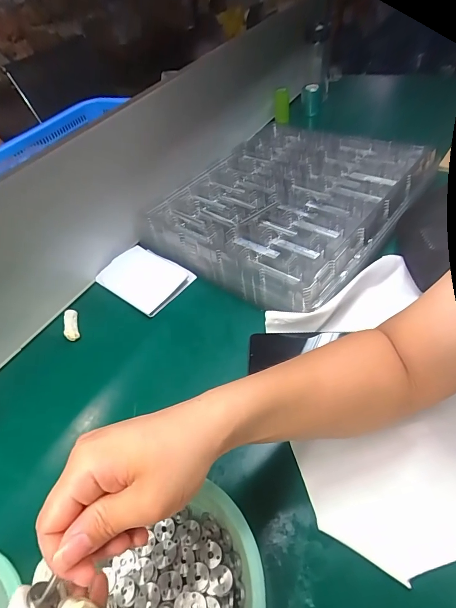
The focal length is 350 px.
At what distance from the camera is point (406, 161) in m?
0.651

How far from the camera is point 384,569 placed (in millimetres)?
307

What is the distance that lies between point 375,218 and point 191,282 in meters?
0.311

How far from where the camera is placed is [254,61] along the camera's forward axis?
0.830 m

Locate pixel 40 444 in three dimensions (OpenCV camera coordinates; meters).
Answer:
(-0.241, 0.180, 0.455)

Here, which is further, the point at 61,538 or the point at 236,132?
the point at 236,132

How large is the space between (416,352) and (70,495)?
1.030ft

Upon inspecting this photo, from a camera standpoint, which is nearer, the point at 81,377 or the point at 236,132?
the point at 81,377

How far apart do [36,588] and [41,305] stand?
1.625 feet

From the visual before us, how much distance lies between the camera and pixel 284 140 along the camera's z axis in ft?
2.615

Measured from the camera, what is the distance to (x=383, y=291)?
0.515 meters

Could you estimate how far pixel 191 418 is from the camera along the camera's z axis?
0.792 feet

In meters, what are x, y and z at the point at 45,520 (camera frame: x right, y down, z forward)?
(-0.107, 0.126, 0.206)

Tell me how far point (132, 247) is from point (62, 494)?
1.756 feet

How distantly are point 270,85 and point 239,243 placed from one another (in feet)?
1.959

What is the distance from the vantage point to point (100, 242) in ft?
2.113

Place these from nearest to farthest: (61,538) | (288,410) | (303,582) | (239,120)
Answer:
1. (61,538)
2. (288,410)
3. (303,582)
4. (239,120)

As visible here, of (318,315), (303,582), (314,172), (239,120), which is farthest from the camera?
(239,120)

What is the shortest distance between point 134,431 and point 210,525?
175 mm

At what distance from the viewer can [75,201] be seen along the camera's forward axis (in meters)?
0.570

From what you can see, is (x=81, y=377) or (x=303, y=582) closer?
(x=303, y=582)

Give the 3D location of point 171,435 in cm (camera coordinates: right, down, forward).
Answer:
(-3.7, 8.5, 22.8)

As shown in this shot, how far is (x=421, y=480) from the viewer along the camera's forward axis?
350 millimetres
